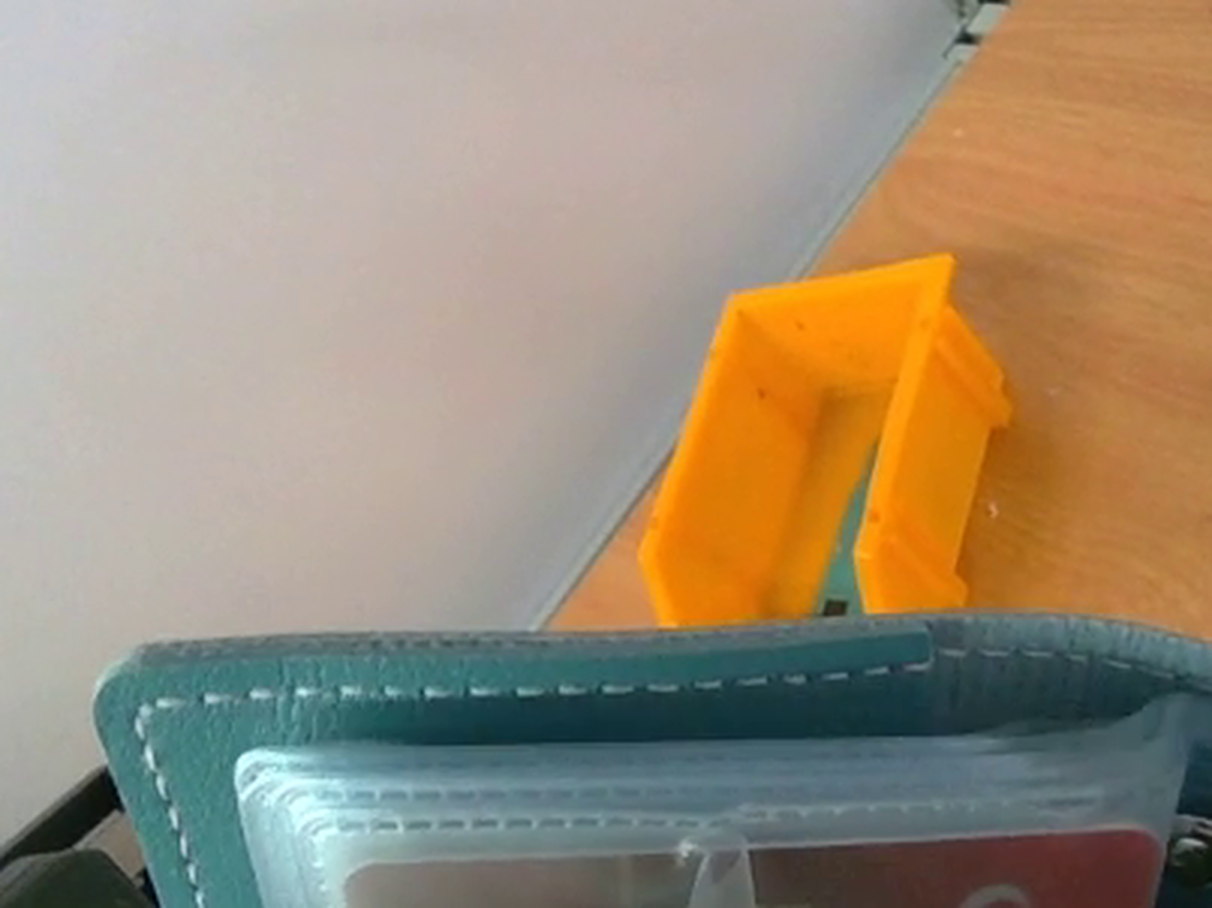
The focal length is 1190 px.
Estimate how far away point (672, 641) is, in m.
0.077
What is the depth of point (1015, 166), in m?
0.595
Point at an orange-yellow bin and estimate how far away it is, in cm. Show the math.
Position in the image: (825, 371)
Edges: (679, 449), (994, 429)
Size in the image = √((994 - 679)² + (449 - 429)²) = 316 px
True size ≈ 13.9 cm
Depth = focal length · true size / size in the image = 1190 · 13.9 / 316 = 52.3 cm
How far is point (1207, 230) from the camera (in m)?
0.507
